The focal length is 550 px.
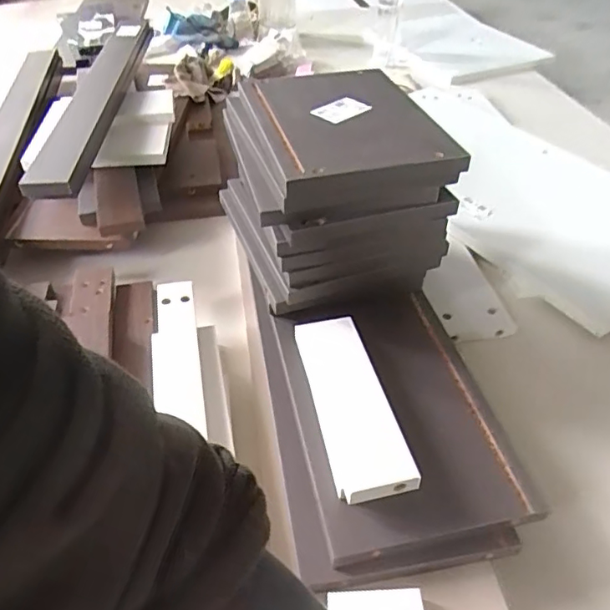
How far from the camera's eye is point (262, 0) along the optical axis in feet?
5.538

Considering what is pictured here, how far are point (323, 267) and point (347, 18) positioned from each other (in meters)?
1.489

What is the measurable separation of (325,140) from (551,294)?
382 millimetres

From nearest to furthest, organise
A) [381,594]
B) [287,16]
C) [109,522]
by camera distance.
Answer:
[109,522]
[381,594]
[287,16]

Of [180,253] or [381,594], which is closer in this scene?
[381,594]

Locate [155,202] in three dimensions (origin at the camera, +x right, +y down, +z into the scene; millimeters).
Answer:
(-234, -160, 861)

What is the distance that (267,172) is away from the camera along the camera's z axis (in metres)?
0.558

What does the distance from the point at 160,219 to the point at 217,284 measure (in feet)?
0.754

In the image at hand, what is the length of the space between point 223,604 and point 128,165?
31.24 inches

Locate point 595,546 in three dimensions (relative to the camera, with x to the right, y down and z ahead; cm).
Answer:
(26.6, 22.1, 50.6)

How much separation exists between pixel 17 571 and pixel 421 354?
454 mm

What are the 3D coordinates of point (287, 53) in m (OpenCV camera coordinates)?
(-0.044, -0.641, 1.403)

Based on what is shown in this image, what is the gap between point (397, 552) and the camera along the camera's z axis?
440 mm

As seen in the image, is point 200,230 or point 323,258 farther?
point 200,230

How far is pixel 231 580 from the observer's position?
0.231 m

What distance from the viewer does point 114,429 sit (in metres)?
0.216

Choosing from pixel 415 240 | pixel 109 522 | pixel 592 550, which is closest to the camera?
pixel 109 522

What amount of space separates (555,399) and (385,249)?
9.78 inches

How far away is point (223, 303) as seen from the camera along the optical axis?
2.508ft

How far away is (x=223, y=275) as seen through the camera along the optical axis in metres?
0.812

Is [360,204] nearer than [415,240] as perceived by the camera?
Yes

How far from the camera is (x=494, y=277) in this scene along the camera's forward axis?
811 mm

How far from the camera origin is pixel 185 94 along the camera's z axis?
3.910 feet
